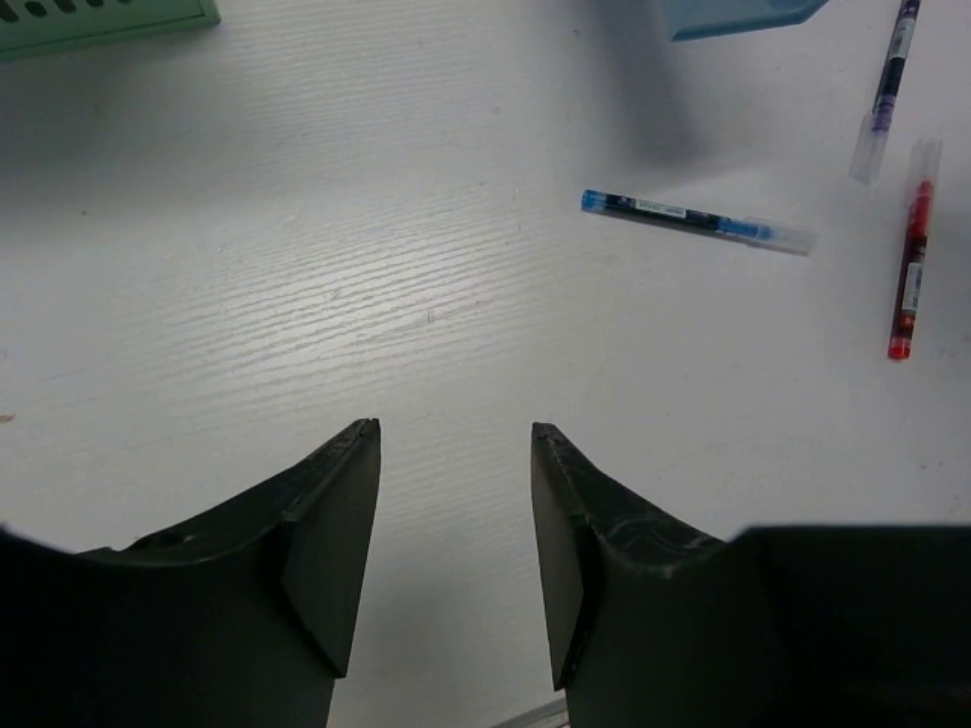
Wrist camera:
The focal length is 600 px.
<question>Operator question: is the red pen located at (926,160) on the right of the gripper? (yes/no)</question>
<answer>Yes</answer>
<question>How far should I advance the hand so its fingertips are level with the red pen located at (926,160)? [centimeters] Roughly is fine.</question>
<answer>26 cm</answer>
